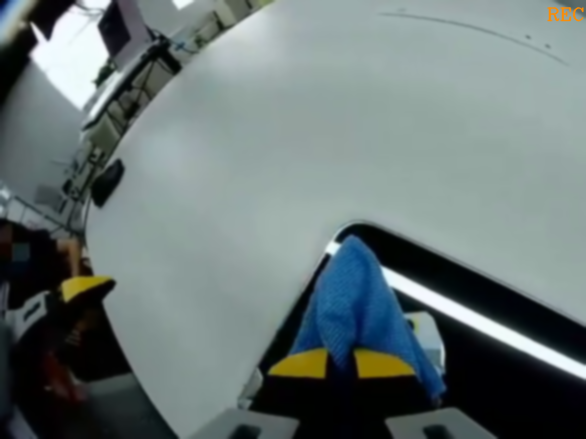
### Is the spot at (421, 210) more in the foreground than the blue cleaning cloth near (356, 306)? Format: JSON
{"value": false}

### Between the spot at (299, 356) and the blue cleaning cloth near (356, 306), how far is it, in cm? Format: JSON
{"value_cm": 3.3}

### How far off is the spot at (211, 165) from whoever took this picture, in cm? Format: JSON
{"value_cm": 24.9}

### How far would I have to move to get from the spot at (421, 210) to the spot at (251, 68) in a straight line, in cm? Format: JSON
{"value_cm": 33.0}

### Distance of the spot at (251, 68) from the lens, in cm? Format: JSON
{"value_cm": 33.2}

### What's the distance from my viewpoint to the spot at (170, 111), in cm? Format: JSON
{"value_cm": 40.4}

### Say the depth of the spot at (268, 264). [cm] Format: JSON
{"value_cm": 17.1}

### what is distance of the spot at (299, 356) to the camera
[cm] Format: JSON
{"value_cm": 8.8}

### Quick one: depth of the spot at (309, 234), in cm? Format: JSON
{"value_cm": 16.8}

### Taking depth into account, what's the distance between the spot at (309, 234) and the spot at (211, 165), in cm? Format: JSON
{"value_cm": 14.3}

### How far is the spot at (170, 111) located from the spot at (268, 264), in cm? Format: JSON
{"value_cm": 39.7}

